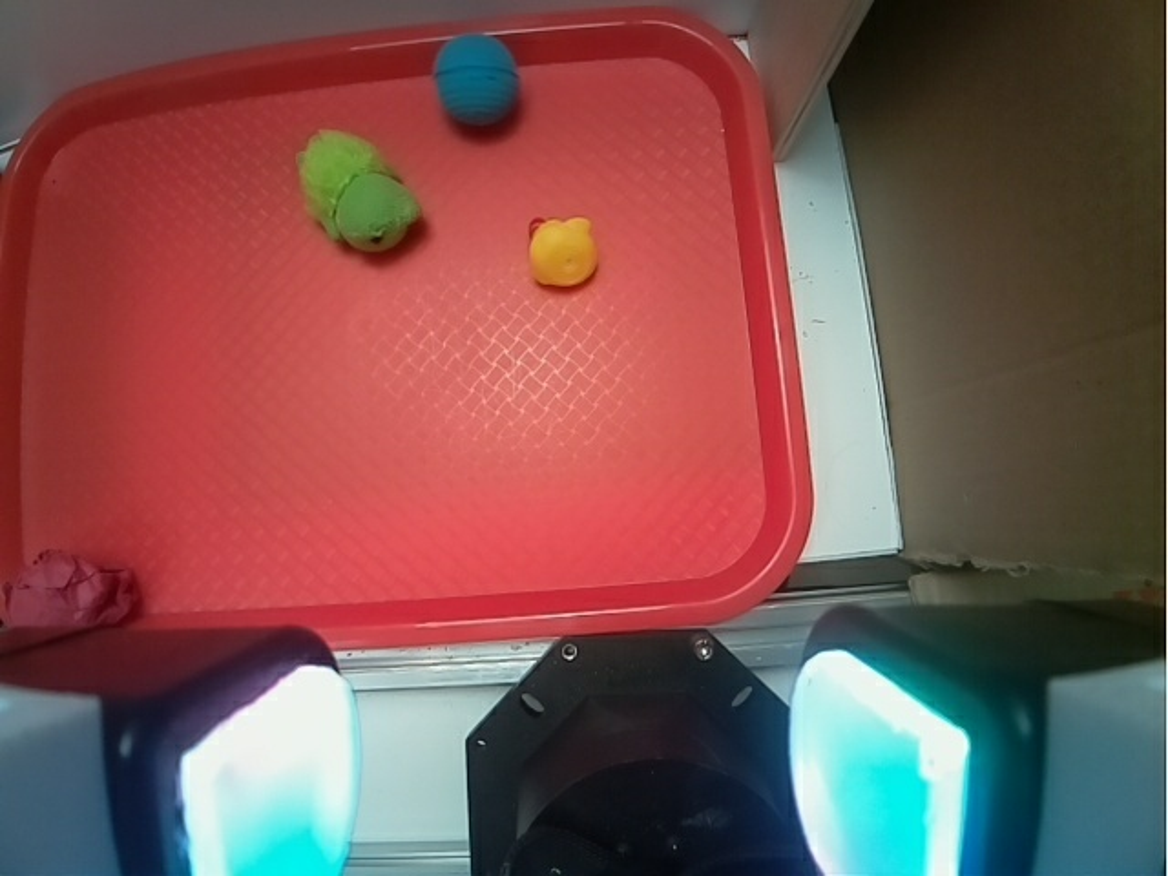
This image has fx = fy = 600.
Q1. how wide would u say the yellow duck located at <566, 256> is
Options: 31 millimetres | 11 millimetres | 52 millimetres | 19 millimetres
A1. 31 millimetres

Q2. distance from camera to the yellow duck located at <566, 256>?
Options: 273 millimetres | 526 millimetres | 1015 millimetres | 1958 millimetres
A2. 273 millimetres

